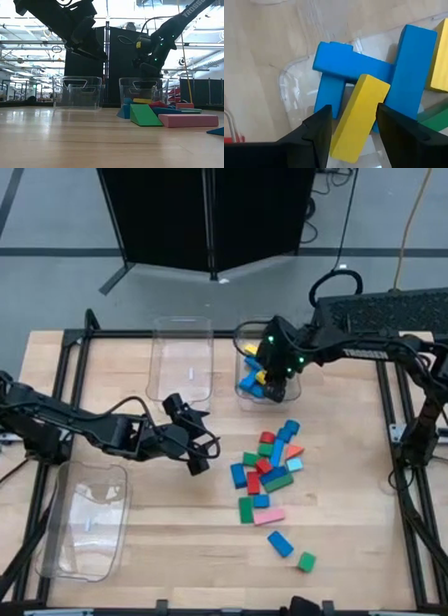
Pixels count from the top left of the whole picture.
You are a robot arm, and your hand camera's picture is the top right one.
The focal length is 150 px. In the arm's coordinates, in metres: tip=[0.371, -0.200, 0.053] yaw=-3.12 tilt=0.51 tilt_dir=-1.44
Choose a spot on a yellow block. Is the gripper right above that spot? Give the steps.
Yellow block: at (359, 116)
Spot straight below the gripper: (353, 109)
Offset right in the image: about 0.004 m
Offset up in the image: about -0.006 m
Image right, in the arm's axes = (cos(yaw), sin(yaw)) = (cos(-3.12), sin(-3.12)) = (-1.000, -0.022)
Image up, in the arm's axes = (-sin(yaw), cos(yaw)) = (0.022, -1.000)
Move = offset right * image right + offset up * image up = 0.004 * (-1.000, -0.022) + (-0.006) * (0.022, -1.000) = (-0.004, 0.006) m
New position = tip + move = (0.371, -0.200) + (-0.004, 0.006) = (0.367, -0.194) m
Length of the move = sqrt((-0.004)^2 + 0.006^2) = 0.007 m
Lined up (within 0.02 m)? 0.007 < 0.02, so yes
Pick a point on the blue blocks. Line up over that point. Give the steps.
Blue blocks: at (349, 65)
Spot straight below the gripper: (353, 109)
Offset right in the image: about -0.004 m
Offset up in the image: about 0.040 m
Image right, in the arm's axes = (cos(yaw), sin(yaw)) = (cos(-3.12), sin(-3.12)) = (-1.000, -0.022)
Image up, in the arm's axes = (-sin(yaw), cos(yaw)) = (0.022, -1.000)
Move = offset right * image right + offset up * image up = -0.004 * (-1.000, -0.022) + 0.040 * (0.022, -1.000) = (0.005, -0.040) m
New position = tip + move = (0.371, -0.200) + (0.005, -0.040) = (0.376, -0.240) m
Length of the move = sqrt(0.005^2 + (-0.040)^2) = 0.040 m
Lined up already (within 0.02 m)? 0.040 >= 0.02, so no
